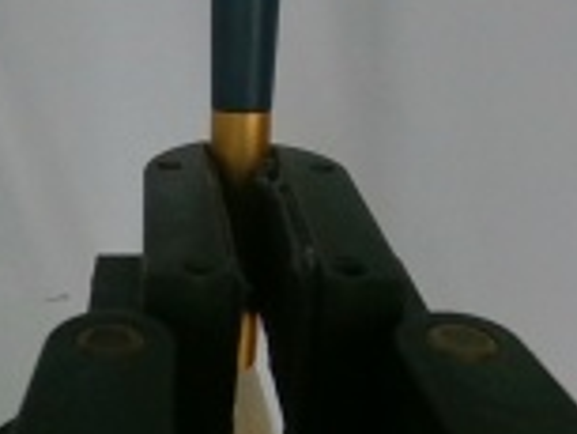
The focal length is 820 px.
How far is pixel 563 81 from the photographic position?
0.656 ft

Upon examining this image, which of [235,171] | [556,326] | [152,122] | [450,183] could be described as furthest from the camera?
[556,326]

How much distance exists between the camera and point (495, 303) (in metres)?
0.22

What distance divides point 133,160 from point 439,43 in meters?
0.07

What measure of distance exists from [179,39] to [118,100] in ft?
0.06

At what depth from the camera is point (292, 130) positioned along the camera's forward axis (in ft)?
0.63

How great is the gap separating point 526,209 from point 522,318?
30 millimetres

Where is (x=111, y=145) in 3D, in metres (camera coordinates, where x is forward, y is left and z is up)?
(0.183, 0.041, 0.016)

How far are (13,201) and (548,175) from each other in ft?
0.42

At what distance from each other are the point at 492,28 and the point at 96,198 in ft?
0.32

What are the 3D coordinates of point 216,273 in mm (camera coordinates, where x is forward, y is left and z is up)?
(77, 7, -5)

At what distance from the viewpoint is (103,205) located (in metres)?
0.19

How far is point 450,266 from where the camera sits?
8.33 inches

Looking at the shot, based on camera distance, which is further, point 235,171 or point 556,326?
point 556,326

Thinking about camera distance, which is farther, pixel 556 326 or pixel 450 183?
pixel 556 326

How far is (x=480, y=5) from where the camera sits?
189 millimetres

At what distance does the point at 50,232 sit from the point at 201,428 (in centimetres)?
12.2

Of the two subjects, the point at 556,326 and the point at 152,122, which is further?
the point at 556,326

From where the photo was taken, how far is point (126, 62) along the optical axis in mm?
177

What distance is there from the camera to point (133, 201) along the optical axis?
7.44 inches

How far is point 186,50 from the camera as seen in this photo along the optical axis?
179 millimetres

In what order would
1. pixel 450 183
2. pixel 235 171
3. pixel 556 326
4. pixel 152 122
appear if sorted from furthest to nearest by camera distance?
pixel 556 326, pixel 450 183, pixel 152 122, pixel 235 171

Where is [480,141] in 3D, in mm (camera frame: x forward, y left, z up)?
(201, -44, 18)
